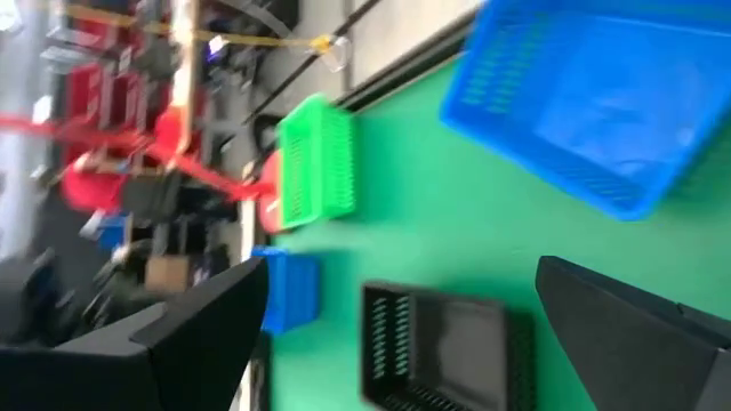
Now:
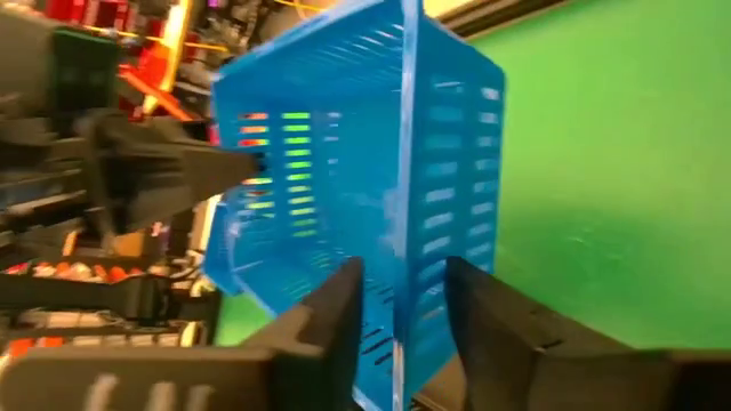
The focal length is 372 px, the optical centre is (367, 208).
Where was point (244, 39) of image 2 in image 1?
[248, 81]
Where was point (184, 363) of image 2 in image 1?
on the gripper
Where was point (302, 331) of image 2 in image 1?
on the gripper
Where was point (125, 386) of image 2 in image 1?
on the gripper
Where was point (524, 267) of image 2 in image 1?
hidden
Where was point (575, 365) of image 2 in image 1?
on the gripper
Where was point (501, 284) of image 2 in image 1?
on the gripper
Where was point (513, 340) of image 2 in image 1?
on the gripper
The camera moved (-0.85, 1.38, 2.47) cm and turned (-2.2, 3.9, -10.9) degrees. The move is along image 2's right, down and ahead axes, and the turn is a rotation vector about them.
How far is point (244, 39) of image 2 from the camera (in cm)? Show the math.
In image 1: (248, 81)
Lens distortion: small
Corrected for the turn = (248, 81) rotated by (2.2, -3.9, 10.9) degrees = (246, 38)
Disparity in x = 246 − 244 = 2 px, too small to triangulate
Depth ≈ 340.1 cm
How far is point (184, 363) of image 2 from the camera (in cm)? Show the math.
In image 1: it moves with the camera, so can't triangulate
Depth ≈ 3.5 cm
